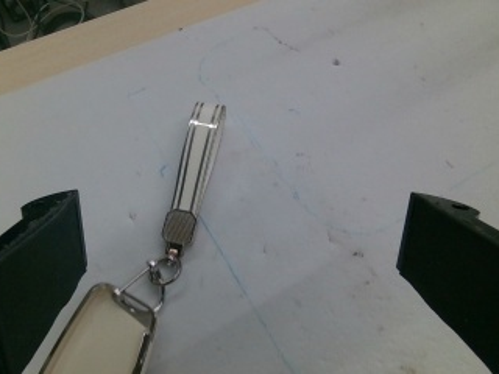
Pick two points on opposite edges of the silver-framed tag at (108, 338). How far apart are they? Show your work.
Actual size ~ 3.7 cm
Opposite edges: (66, 325), (148, 351)
Apparent size = sqrt((148 - 66)**2 + (351 - 325)**2) = 86 px
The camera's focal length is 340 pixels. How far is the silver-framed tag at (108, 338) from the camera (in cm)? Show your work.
Distance = focal length * actual size / apparent size = 340 * 3.7 / 86 = 14.6 cm
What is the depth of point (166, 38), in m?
0.264
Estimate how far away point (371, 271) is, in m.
0.166
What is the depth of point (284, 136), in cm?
21.0
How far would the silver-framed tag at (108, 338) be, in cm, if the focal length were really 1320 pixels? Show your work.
Distance = focal length * actual size / apparent size = 1320 * 3.7 / 86 = 56.8 cm
